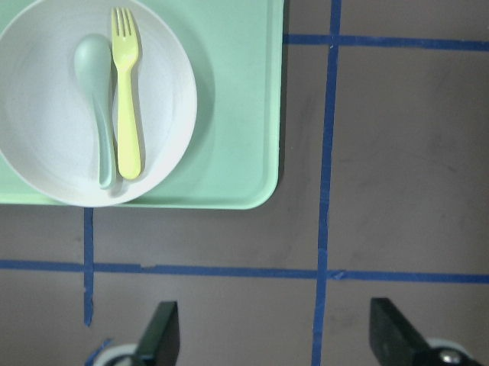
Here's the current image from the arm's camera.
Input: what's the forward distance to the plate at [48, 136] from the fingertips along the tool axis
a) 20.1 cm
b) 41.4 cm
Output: a) 20.1 cm
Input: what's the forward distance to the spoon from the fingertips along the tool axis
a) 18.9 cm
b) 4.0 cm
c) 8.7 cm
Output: a) 18.9 cm
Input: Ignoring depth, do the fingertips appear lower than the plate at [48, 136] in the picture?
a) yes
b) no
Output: a) yes
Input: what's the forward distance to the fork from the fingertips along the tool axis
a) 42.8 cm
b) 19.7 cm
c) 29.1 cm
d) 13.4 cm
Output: b) 19.7 cm
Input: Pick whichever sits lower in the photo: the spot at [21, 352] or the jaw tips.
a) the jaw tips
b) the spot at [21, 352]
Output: b) the spot at [21, 352]
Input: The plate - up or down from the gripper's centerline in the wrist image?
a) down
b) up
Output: b) up
